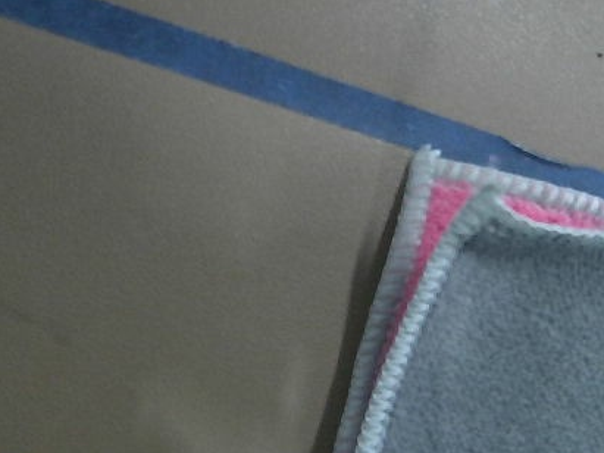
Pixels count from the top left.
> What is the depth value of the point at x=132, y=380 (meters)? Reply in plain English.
Relative to the camera, the point at x=132, y=380 sits at a depth of 0.154 meters.
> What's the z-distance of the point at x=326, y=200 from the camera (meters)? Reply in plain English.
The camera sees the point at x=326, y=200 at a depth of 0.162 meters.
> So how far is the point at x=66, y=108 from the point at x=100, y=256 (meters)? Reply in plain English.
The estimated distance from the point at x=100, y=256 to the point at x=66, y=108 is 0.033 meters.
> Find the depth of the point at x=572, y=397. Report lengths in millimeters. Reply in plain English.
The point at x=572, y=397 appears at a camera distance of 173 millimeters.
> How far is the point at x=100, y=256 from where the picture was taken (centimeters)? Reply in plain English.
Relative to the camera, the point at x=100, y=256 sits at a depth of 15.2 centimeters.
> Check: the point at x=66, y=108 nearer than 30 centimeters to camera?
yep
